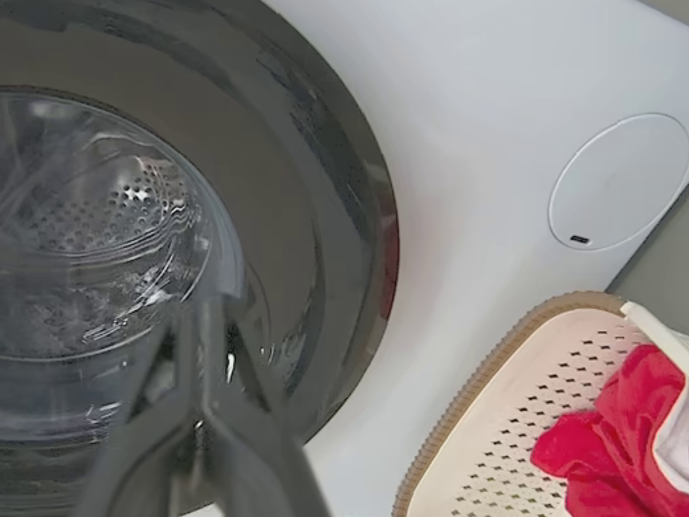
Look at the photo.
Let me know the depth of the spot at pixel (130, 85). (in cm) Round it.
~34 centimeters

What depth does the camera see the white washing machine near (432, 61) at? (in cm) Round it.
~43 centimeters

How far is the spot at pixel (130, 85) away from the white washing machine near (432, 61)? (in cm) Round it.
~19 centimeters

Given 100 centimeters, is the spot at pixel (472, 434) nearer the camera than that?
yes

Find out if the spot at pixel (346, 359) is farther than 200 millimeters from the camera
yes

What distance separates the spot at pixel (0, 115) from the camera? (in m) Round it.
~0.39 meters

